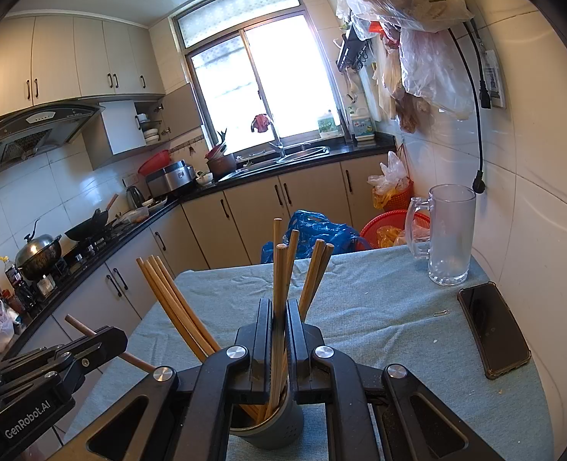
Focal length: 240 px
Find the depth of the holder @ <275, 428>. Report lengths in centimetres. around 14.5 centimetres
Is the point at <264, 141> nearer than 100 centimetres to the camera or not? no
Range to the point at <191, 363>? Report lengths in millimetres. around 313 millimetres
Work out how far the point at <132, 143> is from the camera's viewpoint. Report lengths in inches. around 55.2 inches
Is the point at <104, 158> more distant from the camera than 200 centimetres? no
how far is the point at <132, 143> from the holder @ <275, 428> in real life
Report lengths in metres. around 1.865 metres
